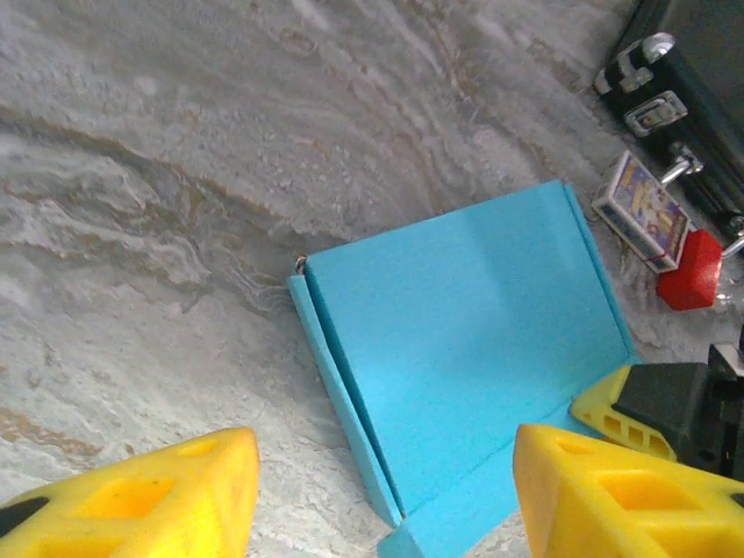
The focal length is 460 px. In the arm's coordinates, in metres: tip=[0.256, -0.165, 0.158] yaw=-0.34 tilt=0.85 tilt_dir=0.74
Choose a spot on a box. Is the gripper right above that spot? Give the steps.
Box: pixel (384, 465)
Going straight down, the gripper lands at: (243, 427)
Offset right in the image ≈ 0.061 m
Offset up in the image ≈ -0.018 m
Image right, in the arm's axes = (cos(yaw), sin(yaw)) = (cos(-0.34), sin(-0.34)) = (0.943, -0.333)
Image up, in the arm's axes = (-sin(yaw), cos(yaw)) = (0.333, 0.943)
Move = offset right * image right + offset up * image up = 0.061 * (0.943, -0.333) + (-0.018) * (0.333, 0.943) = (0.052, -0.037) m
Goal = tip + move = (0.256, -0.165) + (0.052, -0.037) = (0.308, -0.202) m
Distance to move = sqrt(0.052^2 + (-0.037)^2) = 0.064 m
Lined up (within 0.02 m)? 0.064 >= 0.02, so no
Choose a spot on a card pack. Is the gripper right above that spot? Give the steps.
Card pack: pixel (645, 209)
Going straight down, the gripper lands at: (243, 427)
Offset right in the image ≈ 0.298 m
Offset up in the image ≈ 0.161 m
Image right, in the arm's axes = (cos(yaw), sin(yaw)) = (cos(-0.34), sin(-0.34)) = (0.943, -0.333)
Image up, in the arm's axes = (-sin(yaw), cos(yaw)) = (0.333, 0.943)
Move = offset right * image right + offset up * image up = 0.298 * (0.943, -0.333) + 0.161 * (0.333, 0.943) = (0.335, 0.053) m
Goal = tip + move = (0.256, -0.165) + (0.335, 0.053) = (0.591, -0.112) m
Distance to move = sqrt(0.335^2 + 0.053^2) = 0.339 m
Lined up (within 0.02 m)? 0.339 >= 0.02, so no
